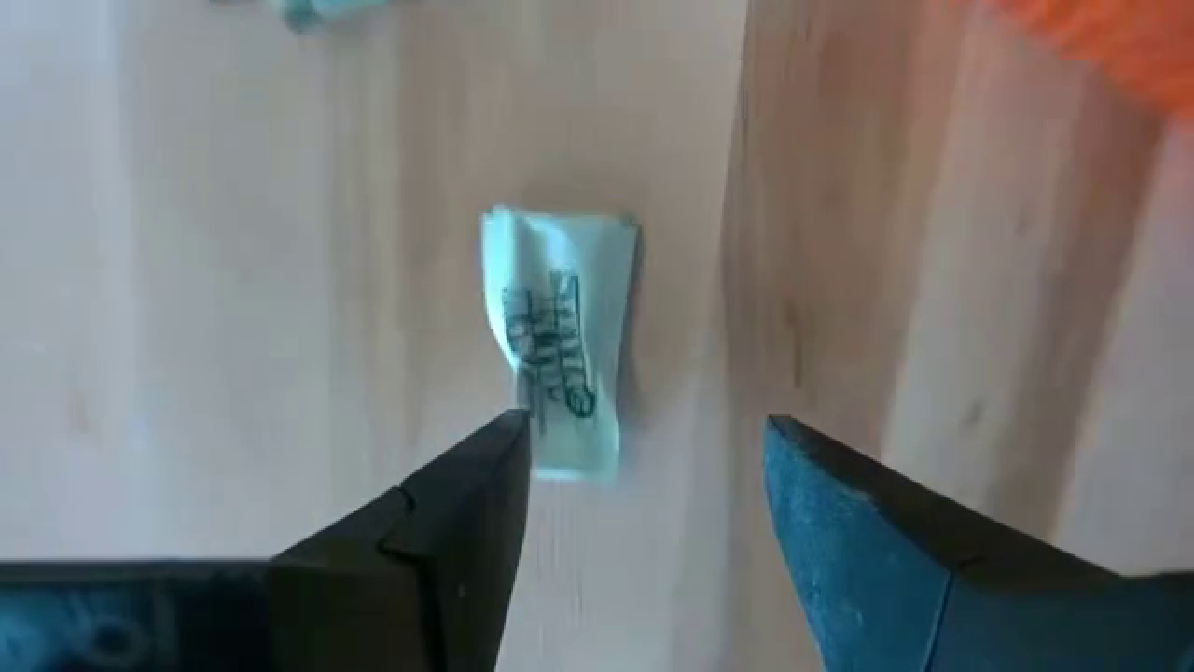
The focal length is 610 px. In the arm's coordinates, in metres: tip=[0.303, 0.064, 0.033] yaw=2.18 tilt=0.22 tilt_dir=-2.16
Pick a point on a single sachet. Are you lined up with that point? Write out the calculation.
Single sachet: at (568, 448)
Spot straight below the gripper: (656, 400)
Offset right in the picture ≈ -0.021 m
Offset up in the picture ≈ -0.011 m
Picture right, in the arm's axes = (cos(yaw), sin(yaw)) = (cos(2.18), sin(2.18)) = (-0.572, 0.820)
Picture up, in the arm's axes = (-sin(yaw), cos(yaw)) = (-0.820, -0.572)
Move = offset right × picture right + offset up × picture up = -0.021 × (-0.572, 0.820) + (-0.011) × (-0.820, -0.572) = (0.021, -0.011) m
Target = tip + move = (0.303, 0.064) + (0.021, -0.011) = (0.324, 0.053) m
Length of the move = √(0.021² + (-0.011)²) = 0.024 m
Lined up (within 0.02 m)? 0.024 ≥ 0.02, so no
